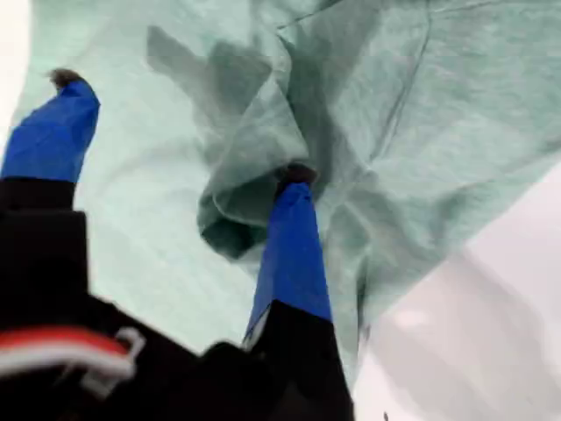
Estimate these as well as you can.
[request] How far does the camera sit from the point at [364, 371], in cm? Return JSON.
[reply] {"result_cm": 24.9}
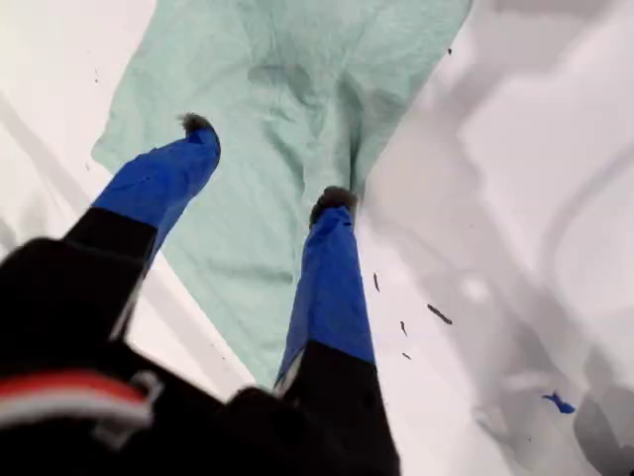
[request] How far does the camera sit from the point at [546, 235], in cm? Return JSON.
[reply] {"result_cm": 23.0}
